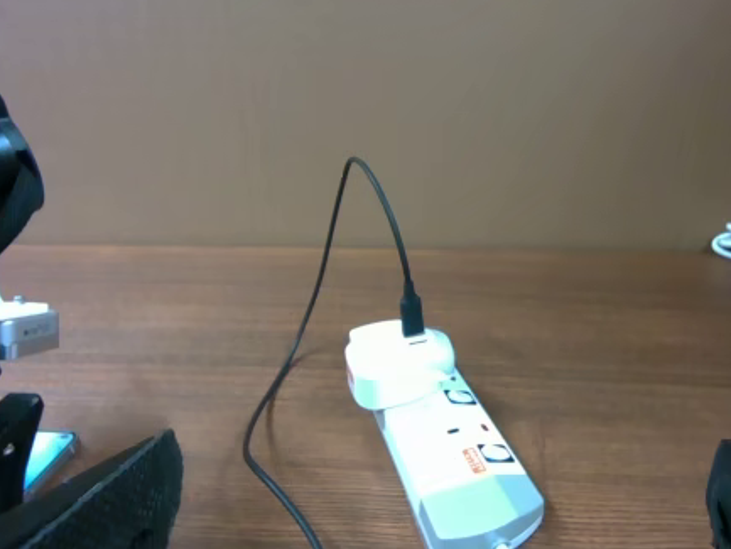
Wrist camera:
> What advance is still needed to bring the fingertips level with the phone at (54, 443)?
Approximately 18.8 cm.
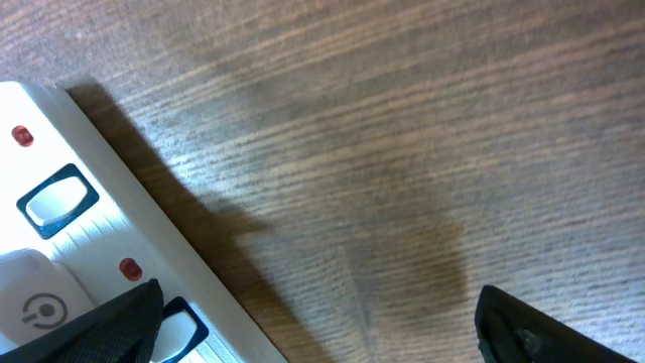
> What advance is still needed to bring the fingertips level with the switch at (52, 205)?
Approximately 1.8 cm.
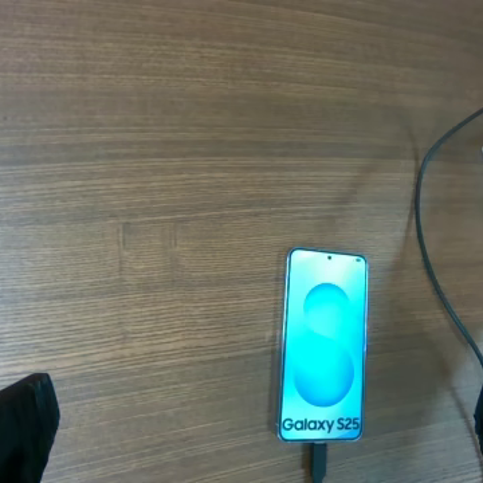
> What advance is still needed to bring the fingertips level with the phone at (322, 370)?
Approximately 18.8 cm.
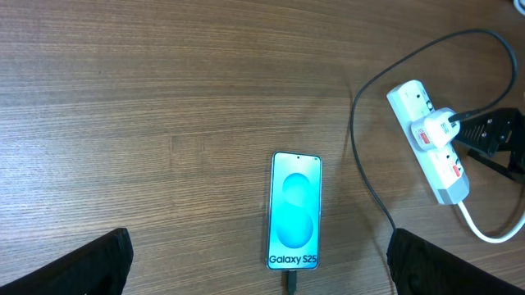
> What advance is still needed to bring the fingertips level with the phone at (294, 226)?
Approximately 18.9 cm.
